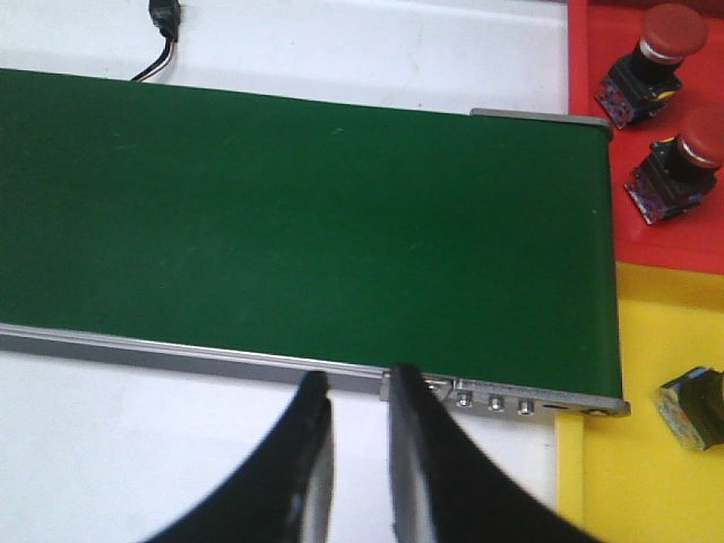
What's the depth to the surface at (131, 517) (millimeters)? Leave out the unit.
300
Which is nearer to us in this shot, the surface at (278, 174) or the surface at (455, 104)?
surface at (278, 174)
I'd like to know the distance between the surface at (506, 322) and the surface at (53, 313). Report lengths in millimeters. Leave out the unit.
217
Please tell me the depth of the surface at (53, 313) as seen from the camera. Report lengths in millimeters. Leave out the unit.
270
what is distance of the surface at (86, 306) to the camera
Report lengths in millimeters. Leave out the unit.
271
